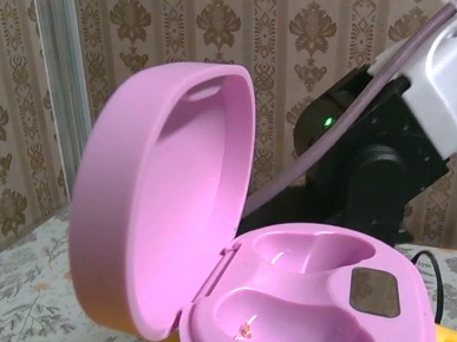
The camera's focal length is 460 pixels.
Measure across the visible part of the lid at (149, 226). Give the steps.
Real size ≈ 4.4 cm
Edge pixels: (122, 330), (194, 64)
Apparent size = √((194 − 122)² + (330 − 64)²) = 276 px
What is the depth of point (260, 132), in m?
0.730
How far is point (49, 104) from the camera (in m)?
0.735
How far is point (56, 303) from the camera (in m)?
0.528
